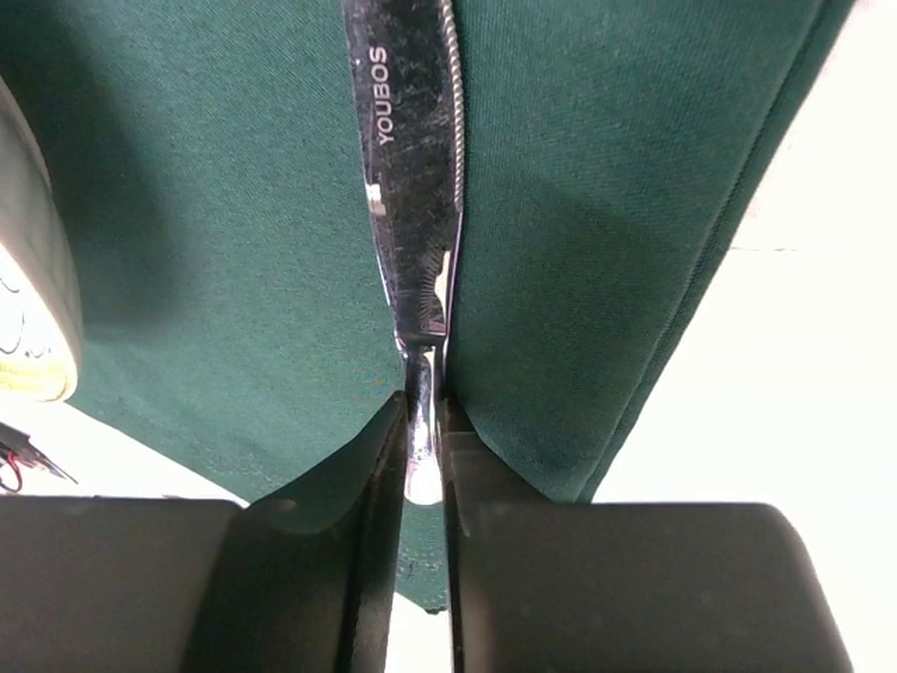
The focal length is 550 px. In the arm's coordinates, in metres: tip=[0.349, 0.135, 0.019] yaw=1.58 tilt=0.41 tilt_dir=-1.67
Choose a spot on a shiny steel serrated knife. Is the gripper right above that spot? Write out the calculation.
Shiny steel serrated knife: at (402, 41)
Where the gripper would land: (425, 405)
Offset right in the picture ≈ 0.002 m
Offset up in the picture ≈ 0.094 m
Picture right, in the arm's axes = (cos(yaw), sin(yaw)) = (cos(1.58), sin(1.58)) = (-0.009, 1.000)
Picture up, in the arm's axes = (-sin(yaw), cos(yaw)) = (-1.000, -0.009)
Move = offset right * picture right + offset up * picture up = 0.002 * (-0.009, 1.000) + 0.094 * (-1.000, -0.009) = (-0.094, 0.001) m
New position = tip + move = (0.349, 0.135) + (-0.094, 0.001) = (0.255, 0.136) m
Distance to move = sqrt((-0.094)^2 + 0.001^2) = 0.094 m
Lined up (within 0.02 m)? 0.094 >= 0.02, so no
